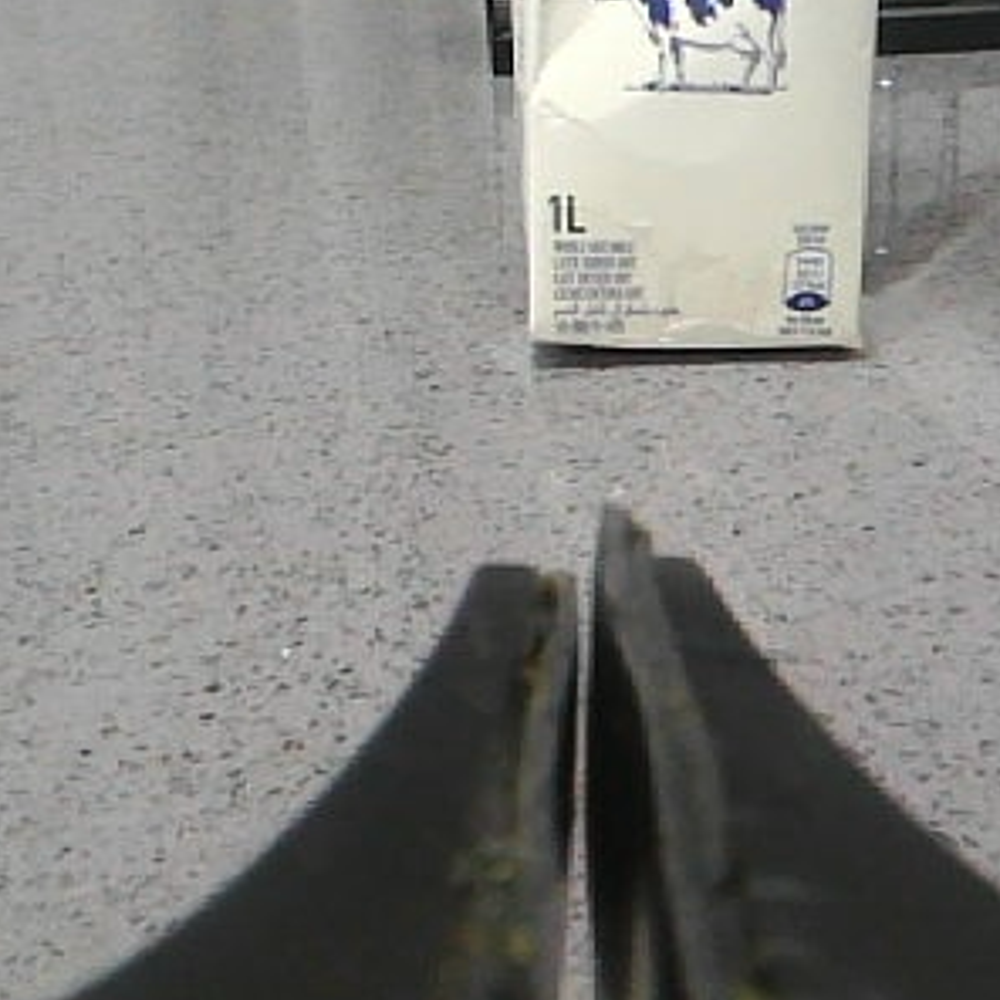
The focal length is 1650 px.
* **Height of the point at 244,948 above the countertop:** 4.2 in
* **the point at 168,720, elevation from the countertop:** 0.0 in
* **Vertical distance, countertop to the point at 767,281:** 0.8 in
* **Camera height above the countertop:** 6.1 in
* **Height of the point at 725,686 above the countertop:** 3.8 in
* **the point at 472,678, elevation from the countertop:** 3.8 in
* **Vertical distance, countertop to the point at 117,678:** 0.0 in
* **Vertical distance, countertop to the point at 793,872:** 4.0 in
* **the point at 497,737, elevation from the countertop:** 3.9 in
